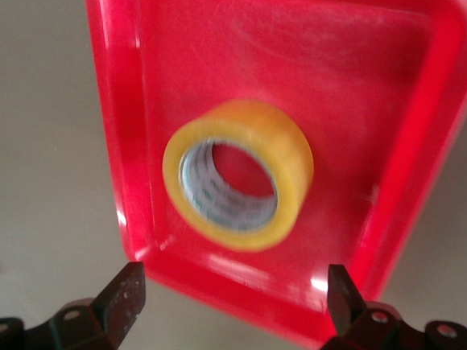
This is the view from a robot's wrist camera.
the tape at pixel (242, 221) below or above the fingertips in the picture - Above.
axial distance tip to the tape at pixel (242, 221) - 10cm.
